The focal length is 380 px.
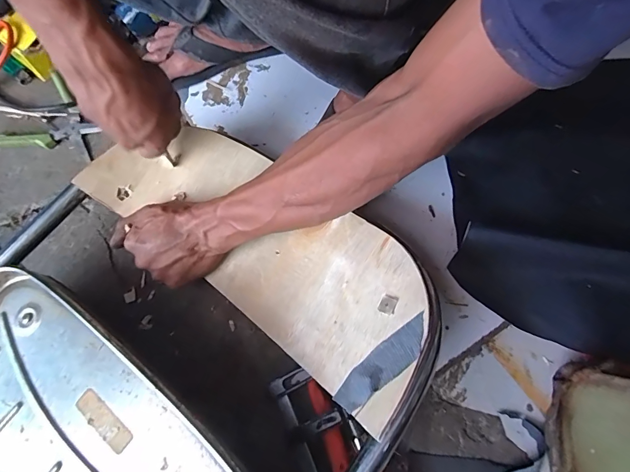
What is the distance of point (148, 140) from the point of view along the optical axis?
1.189 ft

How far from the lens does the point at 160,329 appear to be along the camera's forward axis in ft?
1.428

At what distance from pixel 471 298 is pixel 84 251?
1.519ft

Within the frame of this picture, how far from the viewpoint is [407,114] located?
0.249 metres

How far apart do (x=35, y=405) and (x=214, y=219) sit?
0.231 metres

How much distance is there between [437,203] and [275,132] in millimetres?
232

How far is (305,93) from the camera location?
1.749 ft

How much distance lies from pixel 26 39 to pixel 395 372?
650 millimetres

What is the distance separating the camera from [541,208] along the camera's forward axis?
43.3cm

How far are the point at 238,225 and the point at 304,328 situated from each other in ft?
0.407

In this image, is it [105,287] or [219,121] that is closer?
[105,287]

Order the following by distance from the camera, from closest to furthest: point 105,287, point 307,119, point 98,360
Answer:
point 98,360 < point 105,287 < point 307,119

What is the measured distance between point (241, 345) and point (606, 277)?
0.387 meters

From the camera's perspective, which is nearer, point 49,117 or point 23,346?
point 23,346

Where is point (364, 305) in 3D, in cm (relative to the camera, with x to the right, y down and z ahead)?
(4.8, 6.8, 37.0)

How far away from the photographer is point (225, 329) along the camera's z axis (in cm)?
43.4

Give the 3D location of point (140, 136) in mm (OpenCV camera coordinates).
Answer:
(-164, -93, 356)

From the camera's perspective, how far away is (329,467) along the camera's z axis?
0.365 meters

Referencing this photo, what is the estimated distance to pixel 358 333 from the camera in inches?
14.15

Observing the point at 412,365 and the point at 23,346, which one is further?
the point at 23,346

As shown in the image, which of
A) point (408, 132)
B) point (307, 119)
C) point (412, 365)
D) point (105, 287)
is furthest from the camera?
point (307, 119)

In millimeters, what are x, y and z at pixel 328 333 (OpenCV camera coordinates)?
(13, 96, 376)

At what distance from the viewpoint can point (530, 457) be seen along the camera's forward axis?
360 mm
